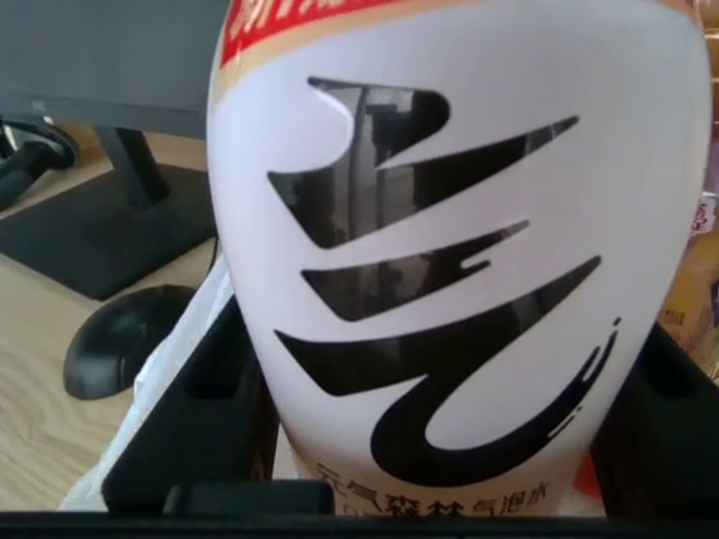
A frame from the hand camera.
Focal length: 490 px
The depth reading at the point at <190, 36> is 28 cm.
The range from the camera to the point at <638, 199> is 6 cm.
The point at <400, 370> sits 7 cm from the camera.
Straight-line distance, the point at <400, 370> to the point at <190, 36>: 27 cm.
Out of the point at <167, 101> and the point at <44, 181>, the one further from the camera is the point at <44, 181>.
